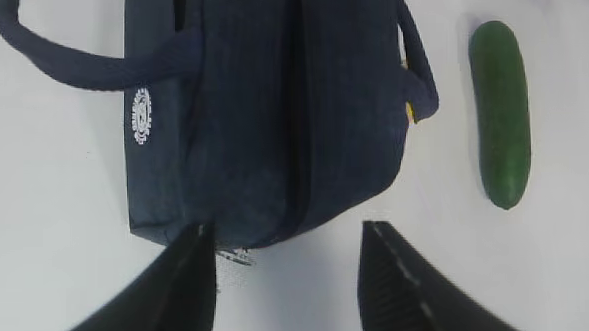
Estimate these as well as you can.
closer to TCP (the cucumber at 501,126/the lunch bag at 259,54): the lunch bag
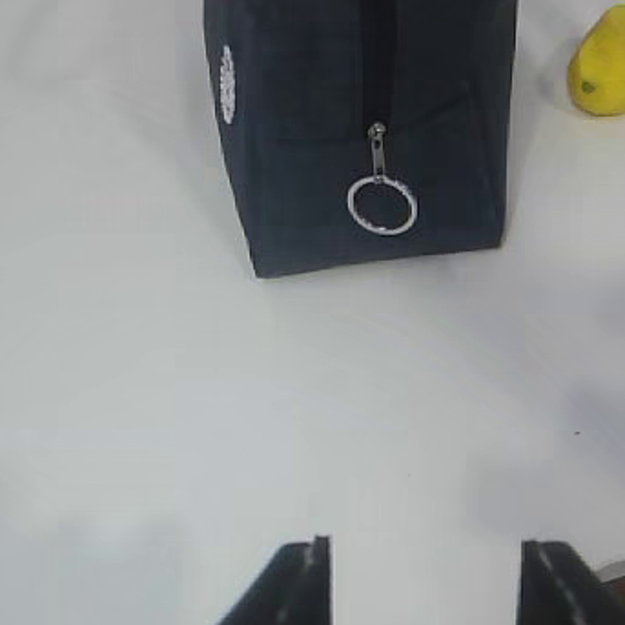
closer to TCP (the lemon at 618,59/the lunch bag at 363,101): the lunch bag
